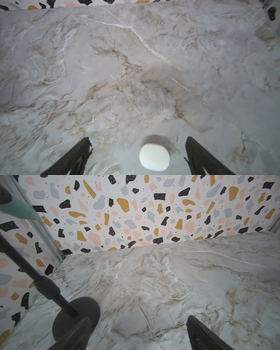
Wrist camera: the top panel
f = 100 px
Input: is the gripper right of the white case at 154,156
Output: No.
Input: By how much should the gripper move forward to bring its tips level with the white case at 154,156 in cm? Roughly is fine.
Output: 5cm.
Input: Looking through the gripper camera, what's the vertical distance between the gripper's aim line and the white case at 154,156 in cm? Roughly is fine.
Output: Down: 12cm.
